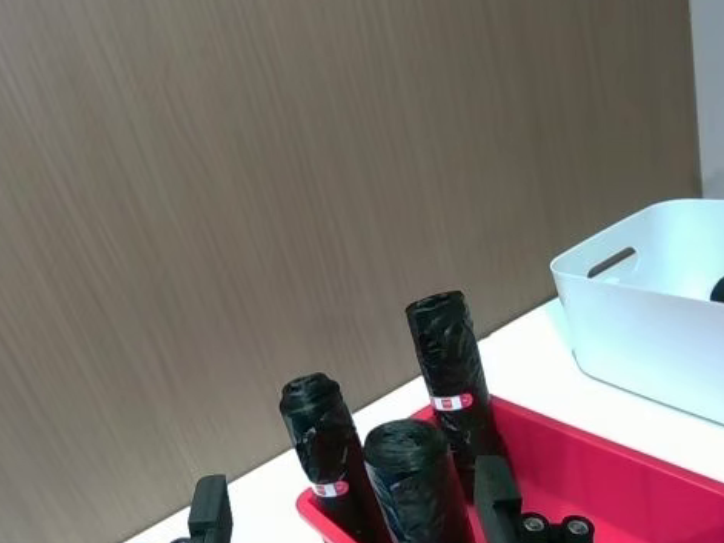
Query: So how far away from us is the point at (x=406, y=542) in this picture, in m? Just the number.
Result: 0.304
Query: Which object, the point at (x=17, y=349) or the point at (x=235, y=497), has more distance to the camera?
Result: point at (x=235, y=497)
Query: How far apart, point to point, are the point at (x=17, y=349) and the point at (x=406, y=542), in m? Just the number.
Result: 0.351
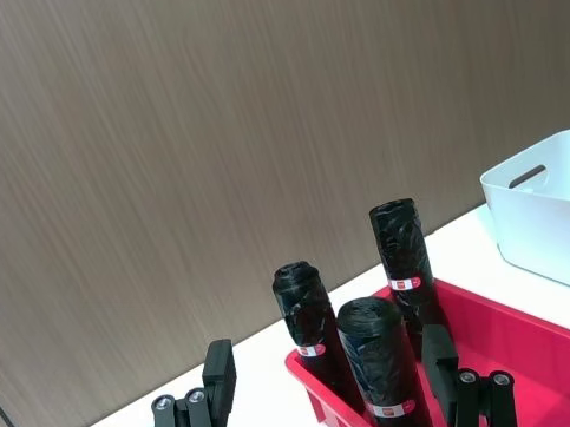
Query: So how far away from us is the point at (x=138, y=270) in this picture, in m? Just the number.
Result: 0.536
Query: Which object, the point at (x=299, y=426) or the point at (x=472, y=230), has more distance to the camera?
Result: point at (x=472, y=230)
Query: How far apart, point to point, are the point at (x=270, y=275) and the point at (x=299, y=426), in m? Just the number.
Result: 0.200
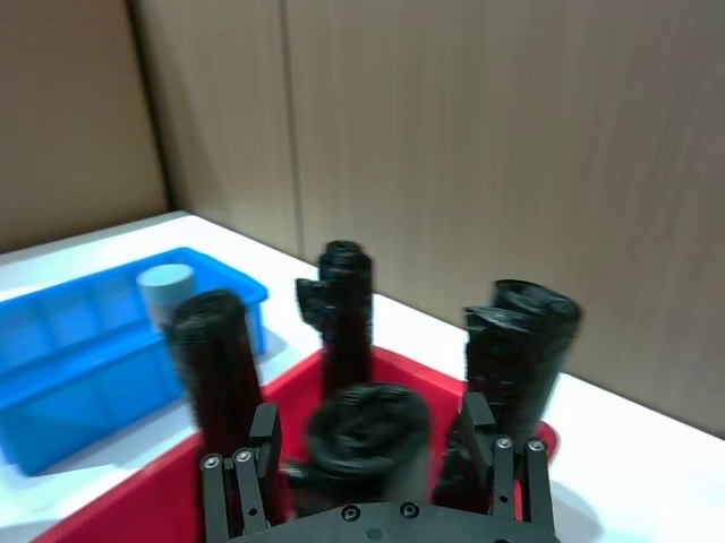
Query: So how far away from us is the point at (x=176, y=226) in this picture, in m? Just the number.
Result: 0.818
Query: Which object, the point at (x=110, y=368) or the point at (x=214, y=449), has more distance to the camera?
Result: point at (x=110, y=368)
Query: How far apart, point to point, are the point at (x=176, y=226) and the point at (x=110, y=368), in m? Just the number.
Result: 0.523
